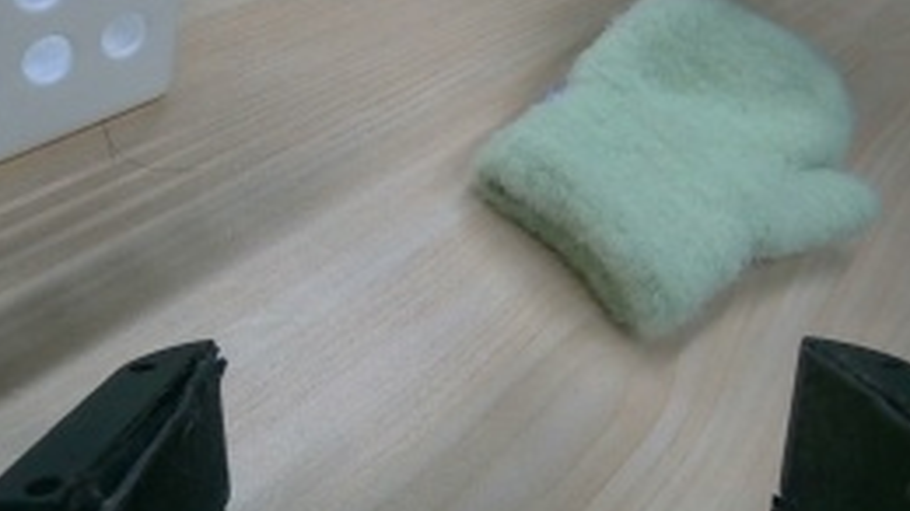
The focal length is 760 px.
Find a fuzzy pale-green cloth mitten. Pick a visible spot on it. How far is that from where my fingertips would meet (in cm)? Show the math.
Where the fingertips would meet: pixel (512, 376), depth ≈ 11.4 cm
Fuzzy pale-green cloth mitten: pixel (666, 173), depth ≈ 17.7 cm
Ahead = object depth - fingertip depth = 17.7 - 11.4 = 6.3 cm
Right of the fingertips ≈ 4.1 cm
Down from the fingertips ≈ -4.3 cm
Straight-line distance = √(ahead² + right² + down²) = √(6.3² + 4.1² + (-4.3)²) = 8.7 cm
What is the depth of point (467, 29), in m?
0.21
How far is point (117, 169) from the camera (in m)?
0.15
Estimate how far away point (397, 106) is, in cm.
18.6
